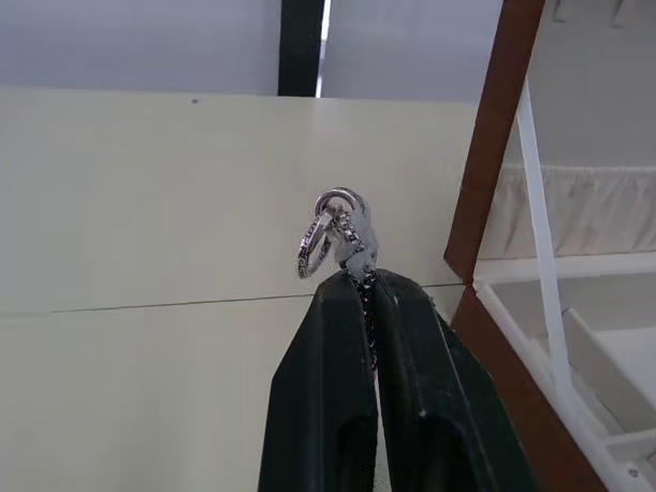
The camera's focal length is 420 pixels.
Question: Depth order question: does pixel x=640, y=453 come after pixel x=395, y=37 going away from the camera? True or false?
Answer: false

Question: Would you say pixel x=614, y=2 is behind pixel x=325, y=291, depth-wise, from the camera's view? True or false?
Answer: true

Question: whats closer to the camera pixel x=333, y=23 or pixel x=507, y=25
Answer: pixel x=507, y=25

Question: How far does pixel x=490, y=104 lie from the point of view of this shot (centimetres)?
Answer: about 20.3 cm

